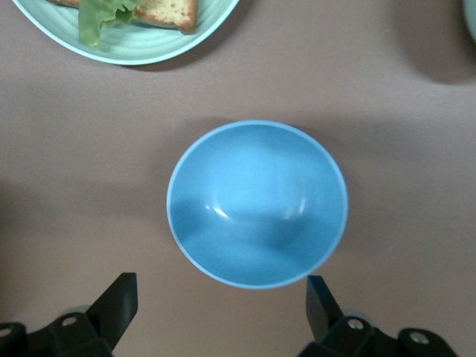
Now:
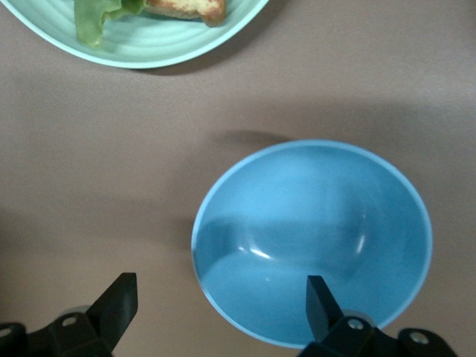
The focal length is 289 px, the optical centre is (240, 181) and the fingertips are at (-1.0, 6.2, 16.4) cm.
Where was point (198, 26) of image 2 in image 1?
[176, 33]
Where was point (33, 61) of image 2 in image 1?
[41, 57]
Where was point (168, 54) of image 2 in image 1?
[151, 54]
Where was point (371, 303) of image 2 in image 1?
[304, 255]
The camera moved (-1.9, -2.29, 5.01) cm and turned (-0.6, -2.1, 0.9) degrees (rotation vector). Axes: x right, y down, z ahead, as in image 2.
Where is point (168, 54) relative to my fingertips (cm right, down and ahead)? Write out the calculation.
In image 1: (151, 54)
Lens distortion: small
Corrected for the turn = (151, 54) rotated by (0.6, 2.1, -0.9) degrees = (160, 53)
Parallax in x = 160 - 168 = -8 px, too small to triangulate
Estimated depth ~ 17.2 cm
Right of the camera = (x - centre x) * depth / focal length = (168 - 240) * 17.2 / 289 = -4.3 cm
Down from the camera = (y - centre y) * depth / focal length = (54 - 181) * 17.2 / 289 = -7.6 cm
From the fingertips = (right, down, depth) - fingertips = (-4.3, -7.6, 17.2) - (-1.0, 6.2, 16.4) = (-3.3, -13.8, 0.8) cm
If I closed now, would that point be between the fingertips? no
